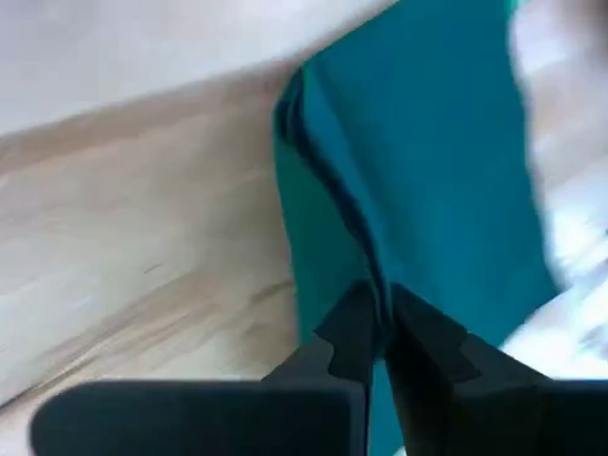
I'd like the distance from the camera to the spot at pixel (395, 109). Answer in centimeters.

about 19.9 centimeters

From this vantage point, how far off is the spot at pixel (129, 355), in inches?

about 6.6 inches

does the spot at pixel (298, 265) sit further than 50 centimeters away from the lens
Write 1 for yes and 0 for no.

0

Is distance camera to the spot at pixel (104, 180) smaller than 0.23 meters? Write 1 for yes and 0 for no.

1

